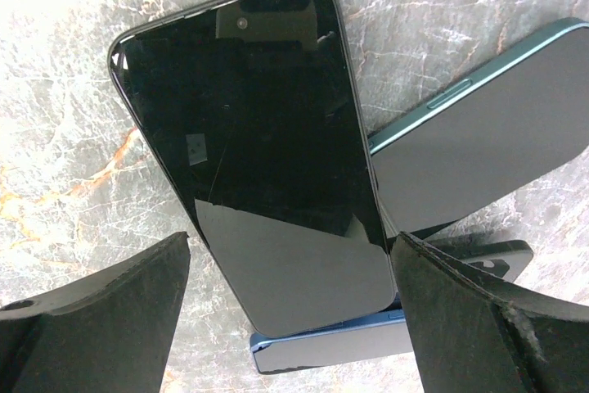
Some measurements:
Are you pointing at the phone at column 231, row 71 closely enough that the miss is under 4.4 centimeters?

nope

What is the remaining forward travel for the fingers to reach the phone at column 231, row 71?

0.7 inches from the fingertips.

